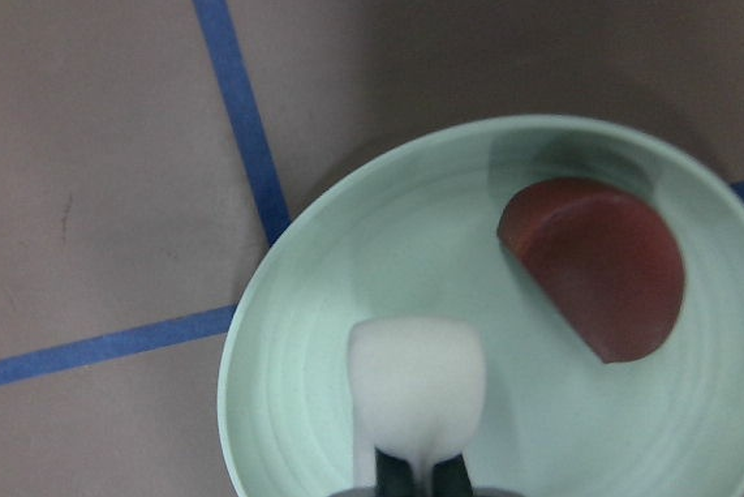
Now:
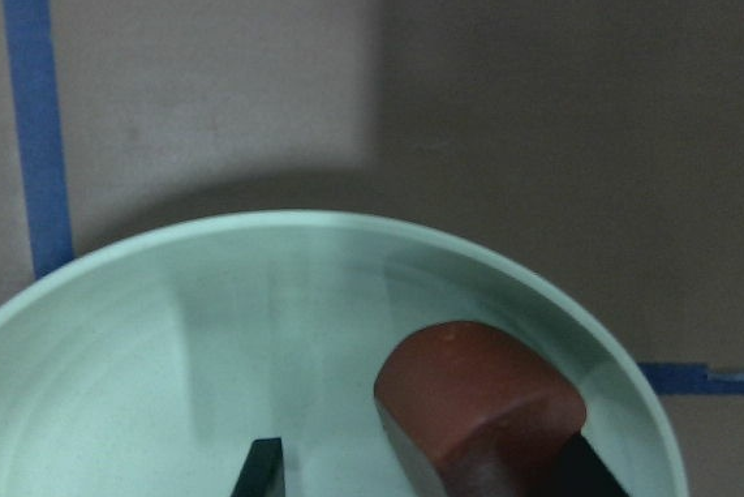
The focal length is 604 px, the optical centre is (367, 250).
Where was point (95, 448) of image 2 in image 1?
[335, 347]
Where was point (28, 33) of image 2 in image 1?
[228, 67]
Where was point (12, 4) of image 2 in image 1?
[214, 51]
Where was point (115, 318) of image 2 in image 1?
[333, 247]
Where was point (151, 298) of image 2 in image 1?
[354, 226]
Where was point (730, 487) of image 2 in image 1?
out of view
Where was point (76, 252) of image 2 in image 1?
[290, 212]
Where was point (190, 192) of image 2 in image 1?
[358, 147]
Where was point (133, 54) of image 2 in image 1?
[300, 61]
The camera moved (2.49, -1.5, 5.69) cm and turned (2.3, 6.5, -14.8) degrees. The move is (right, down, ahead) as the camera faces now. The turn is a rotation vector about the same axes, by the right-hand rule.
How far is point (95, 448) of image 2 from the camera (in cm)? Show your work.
Same point in image 1: (335, 347)
Lens distortion: small
Corrected for the turn = (335, 347) rotated by (-2.3, -6.5, 14.8) degrees = (238, 353)
Disparity in x = 238 - 95 = 143 px
Pixels from centre = 238 - 367 = -129 px
Depth = (focal length * move right - pixels from centre * move ahead) / disparity = (604 * 2.49 - (-129) * 5.69) / 143 = (1503.96 - (-734.01)) / 143 = 2237.97 / 143 = 15.7 cm
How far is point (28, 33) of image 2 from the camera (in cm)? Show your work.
Same point in image 1: (228, 67)
Lens distortion: small
Corrected for the turn = (228, 67) rotated by (-2.3, -6.5, 14.8) degrees = (207, 50)
Disparity in x = 207 - 28 = 179 px
Pixels from centre = 207 - 367 = -160 px
Depth = (focal length * move right - pixels from centre * move ahead) / disparity = (604 * 2.49 - (-160) * 5.69) / 179 = (1503.96 - (-910.4)) / 179 = 2414.36 / 179 = 13.5 cm
